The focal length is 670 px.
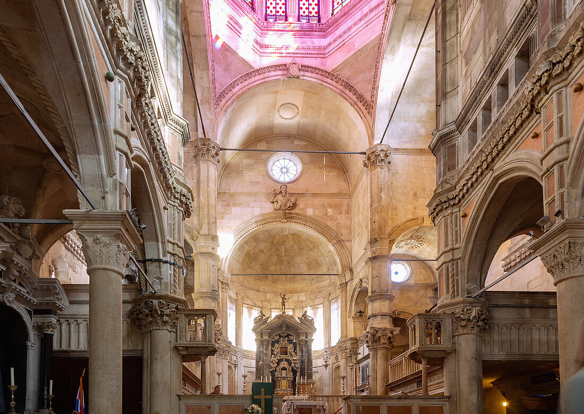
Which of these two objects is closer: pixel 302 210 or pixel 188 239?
pixel 188 239

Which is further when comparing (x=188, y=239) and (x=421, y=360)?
(x=188, y=239)

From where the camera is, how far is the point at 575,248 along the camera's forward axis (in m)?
10.5

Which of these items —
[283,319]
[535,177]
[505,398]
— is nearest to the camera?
[535,177]

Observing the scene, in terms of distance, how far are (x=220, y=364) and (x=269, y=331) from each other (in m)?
4.07

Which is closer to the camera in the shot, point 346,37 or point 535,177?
point 535,177

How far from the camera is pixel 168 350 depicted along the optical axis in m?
16.4

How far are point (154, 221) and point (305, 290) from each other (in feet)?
72.4

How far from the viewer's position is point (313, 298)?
120ft

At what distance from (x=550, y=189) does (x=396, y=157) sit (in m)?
17.3

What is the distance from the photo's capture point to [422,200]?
28.0 meters

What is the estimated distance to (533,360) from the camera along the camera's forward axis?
1623 cm

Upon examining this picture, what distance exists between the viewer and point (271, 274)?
110 ft

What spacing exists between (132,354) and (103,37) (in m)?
8.96

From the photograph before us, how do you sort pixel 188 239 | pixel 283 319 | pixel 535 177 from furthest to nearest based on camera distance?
pixel 283 319, pixel 188 239, pixel 535 177

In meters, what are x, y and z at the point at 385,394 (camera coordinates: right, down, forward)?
(3.54, 7.07, 25.22)

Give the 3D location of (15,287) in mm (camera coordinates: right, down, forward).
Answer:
(-5646, 1651, 13617)

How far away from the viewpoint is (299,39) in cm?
3169

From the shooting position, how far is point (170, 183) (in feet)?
54.2

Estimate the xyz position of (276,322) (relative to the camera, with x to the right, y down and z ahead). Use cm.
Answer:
(-78, 601, 3459)

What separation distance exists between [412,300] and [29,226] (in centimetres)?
2137

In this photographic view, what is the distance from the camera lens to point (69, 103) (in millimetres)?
9609

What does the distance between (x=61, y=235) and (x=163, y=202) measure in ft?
9.08
